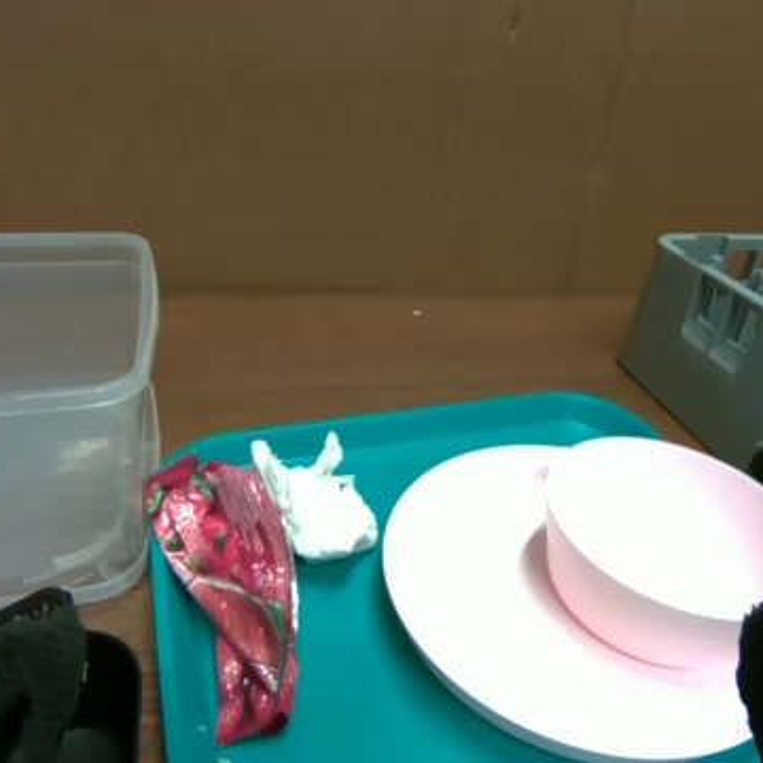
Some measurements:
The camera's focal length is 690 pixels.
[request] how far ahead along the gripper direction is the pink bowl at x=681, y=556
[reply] 21.1cm along the approach axis.
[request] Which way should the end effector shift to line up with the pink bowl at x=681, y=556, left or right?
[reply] Confirmed: right.
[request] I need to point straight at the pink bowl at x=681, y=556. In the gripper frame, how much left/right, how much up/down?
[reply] Move the gripper 13.8cm to the right and 16.5cm down.
